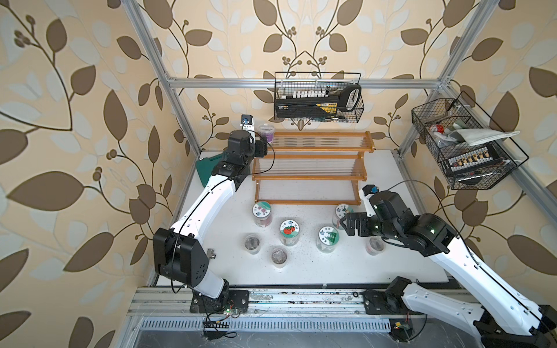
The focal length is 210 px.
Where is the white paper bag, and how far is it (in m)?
(473, 136), 0.649 m
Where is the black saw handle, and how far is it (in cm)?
(347, 90), 84.1 cm
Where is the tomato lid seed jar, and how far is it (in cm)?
(289, 229), 84.1 cm
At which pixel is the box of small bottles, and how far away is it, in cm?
(482, 158), 66.6 cm
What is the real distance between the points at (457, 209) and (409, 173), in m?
0.351
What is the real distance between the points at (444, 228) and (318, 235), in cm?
45.0
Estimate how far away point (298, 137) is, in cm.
121.2
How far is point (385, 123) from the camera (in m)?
1.120
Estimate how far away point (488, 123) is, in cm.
73.1
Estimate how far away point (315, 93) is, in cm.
84.3
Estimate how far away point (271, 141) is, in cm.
83.8
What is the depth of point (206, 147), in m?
1.256
